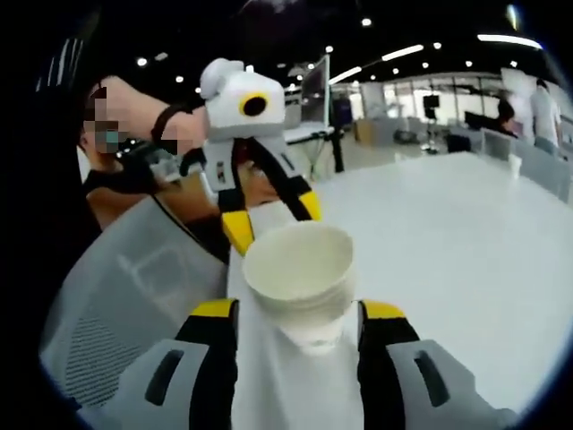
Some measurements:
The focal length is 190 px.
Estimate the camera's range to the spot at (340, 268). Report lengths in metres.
About 0.096m from the camera.

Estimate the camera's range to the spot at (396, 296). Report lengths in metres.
About 0.186m from the camera.

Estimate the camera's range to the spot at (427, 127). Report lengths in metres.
About 3.879m from the camera.

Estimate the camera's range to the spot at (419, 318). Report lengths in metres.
About 0.151m from the camera.

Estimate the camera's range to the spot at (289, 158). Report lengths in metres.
About 0.190m from the camera.

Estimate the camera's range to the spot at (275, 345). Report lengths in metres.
About 0.164m from the camera.

